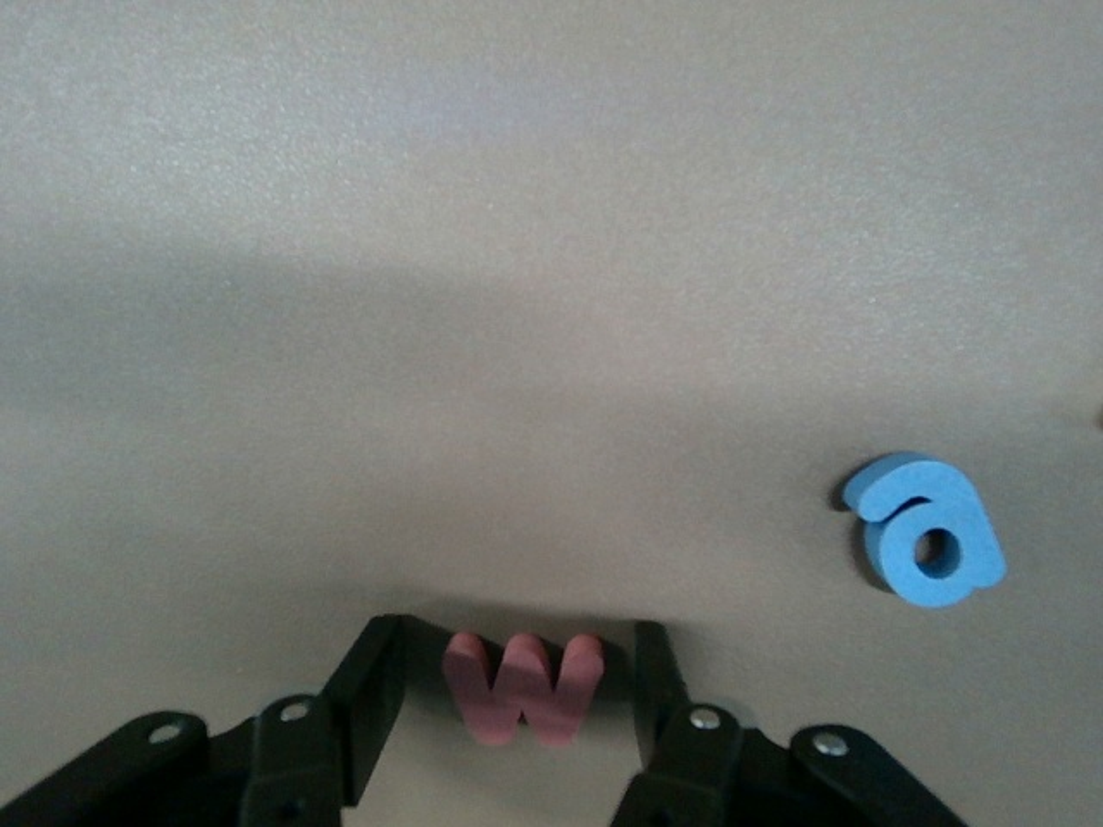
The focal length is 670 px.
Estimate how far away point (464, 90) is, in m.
0.13
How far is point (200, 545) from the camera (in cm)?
15.1
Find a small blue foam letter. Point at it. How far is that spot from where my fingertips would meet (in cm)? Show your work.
Where the fingertips would meet: at (514, 673), depth ~ 16.4 cm
Small blue foam letter: at (909, 495), depth ~ 13.7 cm
Ahead = object depth - fingertip depth = 13.7 - 16.4 = -2.7 cm
Right of the fingertips ~ 8.3 cm
Down from the fingertips ~ -4.7 cm
Distance = sqrt(ahead**2 + right**2 + down**2) = sqrt((-2.7)**2 + 8.3**2 + (-4.7)**2) = 9.9 cm
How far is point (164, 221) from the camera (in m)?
0.14
